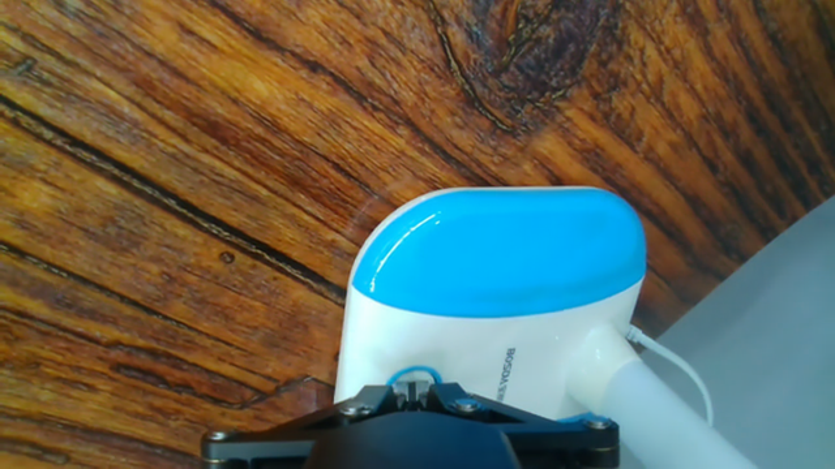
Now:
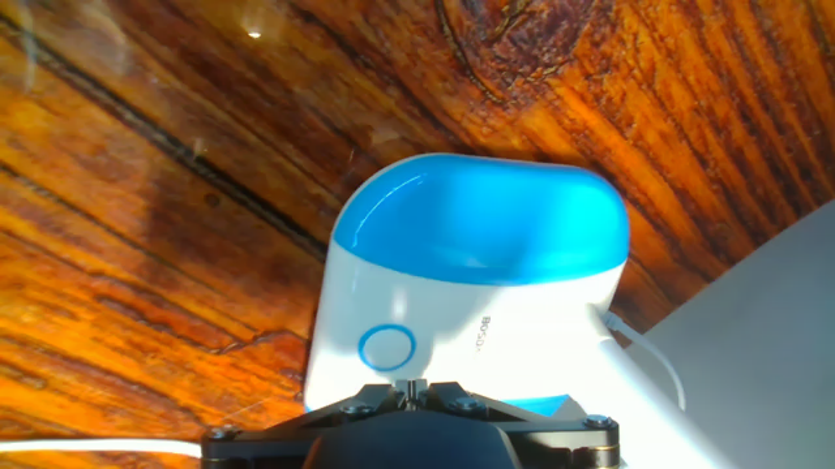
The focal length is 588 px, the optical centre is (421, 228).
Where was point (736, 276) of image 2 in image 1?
[747, 271]
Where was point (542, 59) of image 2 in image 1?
[550, 83]
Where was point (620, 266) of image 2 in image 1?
[639, 282]
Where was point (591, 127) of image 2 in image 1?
[601, 144]
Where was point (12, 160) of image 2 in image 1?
[19, 241]
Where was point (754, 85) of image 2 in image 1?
[761, 87]
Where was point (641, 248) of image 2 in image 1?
[655, 257]
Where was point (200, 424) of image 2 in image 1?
out of view
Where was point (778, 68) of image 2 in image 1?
[784, 69]
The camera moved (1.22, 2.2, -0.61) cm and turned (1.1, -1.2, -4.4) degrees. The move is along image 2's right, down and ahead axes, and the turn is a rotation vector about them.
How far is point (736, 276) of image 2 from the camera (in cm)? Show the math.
Same point in image 1: (747, 271)
Lens distortion: small
Corrected for the turn = (747, 271) rotated by (-1.1, 1.2, 4.4) degrees = (759, 309)
Shift in y = 309 - 276 = 33 px
Pixels from centre = 309 - 228 = 81 px
Depth = (focal length * move down - pixels from centre * move ahead) / shift = (588 * 2.2 - 81 * (-0.61)) / 33 = (1293.6 - (-49.41)) / 33 = 1343.01 / 33 = 40.7 cm
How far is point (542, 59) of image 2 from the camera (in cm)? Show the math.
Same point in image 1: (550, 83)
Lens distortion: small
Corrected for the turn = (550, 83) rotated by (-1.1, 1.2, 4.4) degrees = (573, 105)
Shift in y = 105 - 59 = 46 px
Pixels from centre = 105 - 228 = -123 px
Depth = (focal length * move down - pixels from centre * move ahead) / shift = (588 * 2.2 - (-123) * (-0.61)) / 46 = (1293.6 - 75.03) / 46 = 1218.57 / 46 = 26.5 cm
